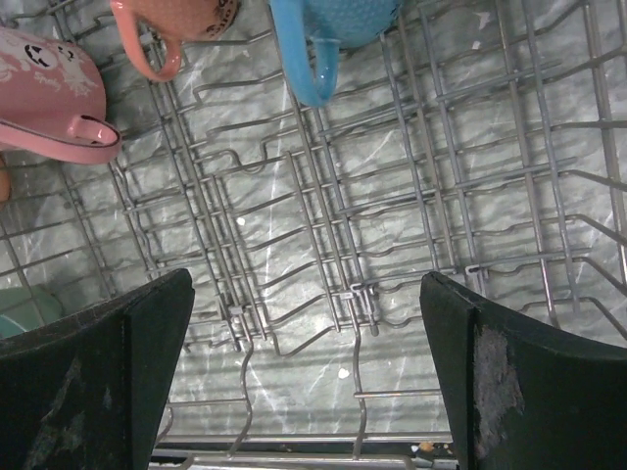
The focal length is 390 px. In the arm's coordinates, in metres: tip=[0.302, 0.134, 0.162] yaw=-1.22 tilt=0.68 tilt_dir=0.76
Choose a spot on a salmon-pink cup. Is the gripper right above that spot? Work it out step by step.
Salmon-pink cup: pixel (181, 20)
Where the gripper would land: (377, 205)
Offset right in the image ≈ -0.122 m
Offset up in the image ≈ 0.123 m
Image right, in the arm's axes = (cos(yaw), sin(yaw)) = (cos(-1.22), sin(-1.22)) = (0.344, -0.939)
Image up, in the arm's axes = (-sin(yaw), cos(yaw)) = (0.939, 0.344)
Move = offset right × image right + offset up × image up = -0.122 × (0.344, -0.939) + 0.123 × (0.939, 0.344) = (0.074, 0.157) m
Target = tip + move = (0.302, 0.134) + (0.074, 0.157) = (0.376, 0.291) m
Length of the move = √(0.074² + 0.157²) = 0.174 m
Lined up (within 0.02 m)? 0.174 ≥ 0.02, so no
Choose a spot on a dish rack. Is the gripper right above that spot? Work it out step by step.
Dish rack: pixel (464, 151)
Where the gripper would land: (377, 205)
Offset right in the image ≈ 0.057 m
Offset up in the image ≈ 0.040 m
Image right, in the arm's axes = (cos(yaw), sin(yaw)) = (cos(-1.22), sin(-1.22)) = (0.344, -0.939)
Image up, in the arm's axes = (-sin(yaw), cos(yaw)) = (0.939, 0.344)
Move = offset right × image right + offset up × image up = 0.057 × (0.344, -0.939) + 0.040 × (0.939, 0.344) = (0.057, -0.040) m
Target = tip + move = (0.302, 0.134) + (0.057, -0.040) = (0.359, 0.094) m
Length of the move = √(0.057² + (-0.040)²) = 0.070 m
Lined up (within 0.02 m)? 0.070 ≥ 0.02, so no
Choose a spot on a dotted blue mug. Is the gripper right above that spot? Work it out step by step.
Dotted blue mug: pixel (336, 24)
Where the gripper would land: (377, 205)
Offset right in the image ≈ -0.017 m
Offset up in the image ≈ 0.110 m
Image right, in the arm's axes = (cos(yaw), sin(yaw)) = (cos(-1.22), sin(-1.22)) = (0.344, -0.939)
Image up, in the arm's axes = (-sin(yaw), cos(yaw)) = (0.939, 0.344)
Move = offset right × image right + offset up × image up = -0.017 × (0.344, -0.939) + 0.110 × (0.939, 0.344) = (0.097, 0.054) m
Target = tip + move = (0.302, 0.134) + (0.097, 0.054) = (0.399, 0.188) m
Length of the move = √(0.097² + 0.054²) = 0.111 m
Lined up (within 0.02 m)? 0.111 ≥ 0.02, so no
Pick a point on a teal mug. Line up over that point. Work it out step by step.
Teal mug: pixel (18, 310)
Where the gripper would land: (377, 205)
Offset right in the image ≈ -0.332 m
Offset up in the image ≈ -0.114 m
Image right, in the arm's axes = (cos(yaw), sin(yaw)) = (cos(-1.22), sin(-1.22)) = (0.344, -0.939)
Image up, in the arm's axes = (-sin(yaw), cos(yaw)) = (0.939, 0.344)
Move = offset right × image right + offset up × image up = -0.332 × (0.344, -0.939) + (-0.114) × (0.939, 0.344) = (-0.221, 0.273) m
Target = tip + move = (0.302, 0.134) + (-0.221, 0.273) = (0.081, 0.407) m
Length of the move = √((-0.221)² + 0.273²) = 0.351 m
Already lined up (within 0.02 m)? 0.351 ≥ 0.02, so no
